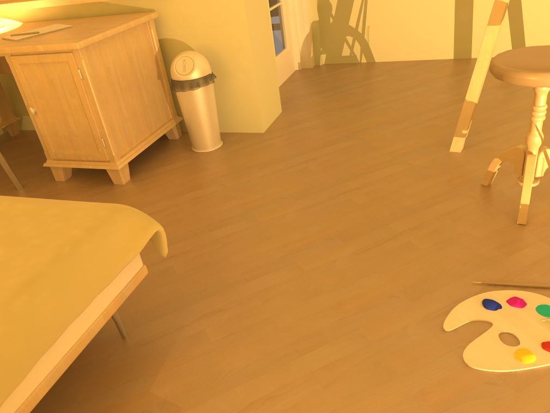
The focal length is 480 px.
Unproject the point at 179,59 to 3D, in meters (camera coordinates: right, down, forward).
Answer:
(-0.50, -0.76, 2.50)

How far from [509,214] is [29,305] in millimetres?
1628

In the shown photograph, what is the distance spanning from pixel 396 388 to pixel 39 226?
1054 mm

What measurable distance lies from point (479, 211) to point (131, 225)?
130cm

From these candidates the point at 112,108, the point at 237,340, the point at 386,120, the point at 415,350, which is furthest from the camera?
the point at 386,120

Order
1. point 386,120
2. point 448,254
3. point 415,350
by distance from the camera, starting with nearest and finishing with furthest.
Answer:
point 415,350 < point 448,254 < point 386,120

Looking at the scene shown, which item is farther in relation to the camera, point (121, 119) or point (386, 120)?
point (386, 120)

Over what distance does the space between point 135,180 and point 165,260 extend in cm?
80

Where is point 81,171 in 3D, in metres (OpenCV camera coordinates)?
(-1.09, -0.20, 2.71)

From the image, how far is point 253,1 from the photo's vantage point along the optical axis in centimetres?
259

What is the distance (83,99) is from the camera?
2267mm

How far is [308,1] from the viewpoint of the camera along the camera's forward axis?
3.69m

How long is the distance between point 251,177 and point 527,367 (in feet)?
4.84

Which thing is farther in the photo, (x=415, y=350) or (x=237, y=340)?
(x=237, y=340)

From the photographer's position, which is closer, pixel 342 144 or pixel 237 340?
pixel 237 340

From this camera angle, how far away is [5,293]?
109 centimetres

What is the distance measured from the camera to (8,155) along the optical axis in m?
3.08

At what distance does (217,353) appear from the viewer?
142 centimetres

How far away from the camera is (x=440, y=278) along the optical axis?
5.16 ft

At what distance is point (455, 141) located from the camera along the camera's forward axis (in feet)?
7.55

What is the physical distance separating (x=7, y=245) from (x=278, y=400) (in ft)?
2.69

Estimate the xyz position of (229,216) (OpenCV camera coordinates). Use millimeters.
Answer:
(-197, 45, 2080)

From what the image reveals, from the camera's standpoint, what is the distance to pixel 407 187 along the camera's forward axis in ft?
6.86
